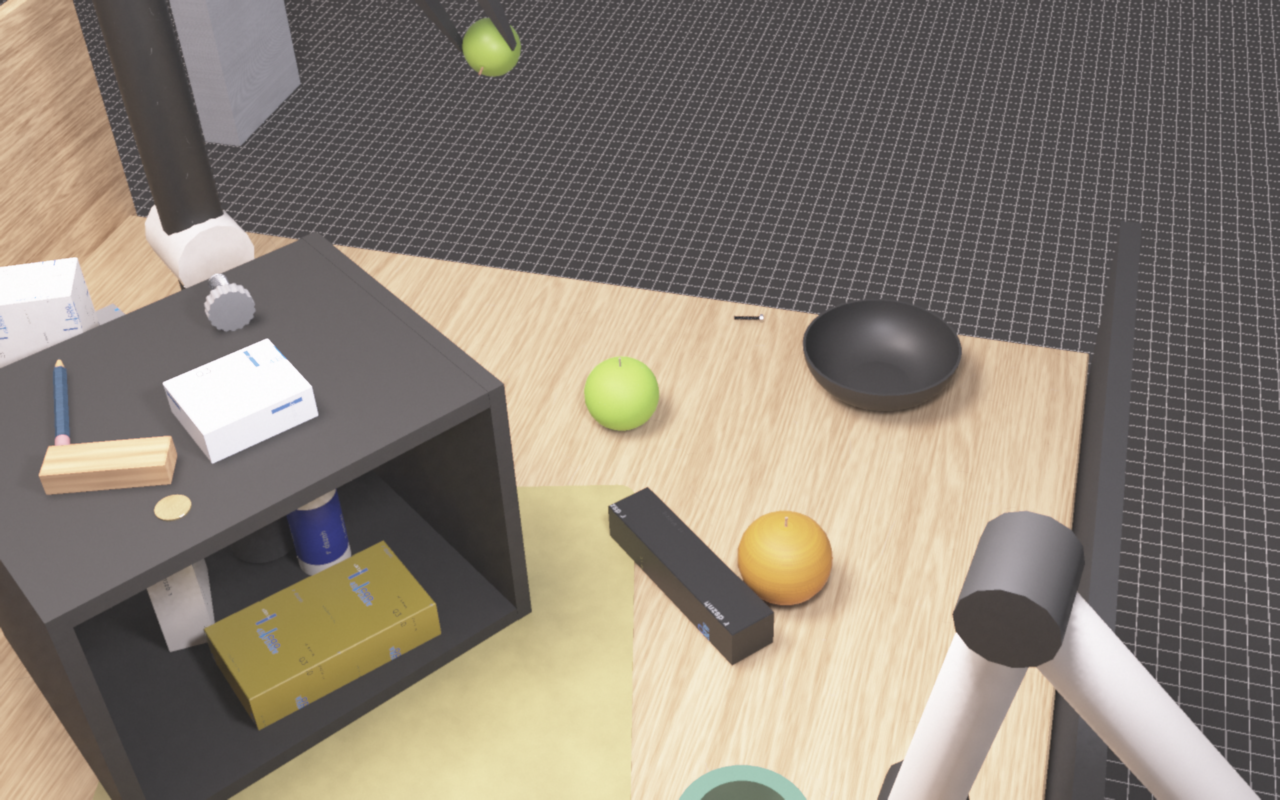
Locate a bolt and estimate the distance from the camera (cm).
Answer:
(228, 304), 118.8 cm

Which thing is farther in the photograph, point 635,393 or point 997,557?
point 635,393

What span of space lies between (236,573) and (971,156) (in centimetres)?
247.9

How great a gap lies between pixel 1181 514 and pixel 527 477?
1.479m

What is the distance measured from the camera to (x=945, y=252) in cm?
312.1

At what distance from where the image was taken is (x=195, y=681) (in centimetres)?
124.1

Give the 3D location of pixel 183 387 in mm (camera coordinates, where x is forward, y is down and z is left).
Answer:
(1102, -9, 342)

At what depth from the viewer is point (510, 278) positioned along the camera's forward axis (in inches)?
67.24

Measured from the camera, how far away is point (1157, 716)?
0.812 m

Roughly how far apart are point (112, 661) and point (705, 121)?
2.567 m

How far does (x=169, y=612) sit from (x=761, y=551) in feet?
1.653

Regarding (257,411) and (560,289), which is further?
(560,289)

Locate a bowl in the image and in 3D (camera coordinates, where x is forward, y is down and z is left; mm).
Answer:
[881, 353], at (1568, -50, -258)

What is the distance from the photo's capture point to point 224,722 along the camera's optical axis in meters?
1.206

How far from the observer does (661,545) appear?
1.309 m

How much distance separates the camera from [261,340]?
46.98 inches

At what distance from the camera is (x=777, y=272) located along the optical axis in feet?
10.126

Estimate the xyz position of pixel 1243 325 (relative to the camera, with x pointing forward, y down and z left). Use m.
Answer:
(2.893, -0.147, -1.187)
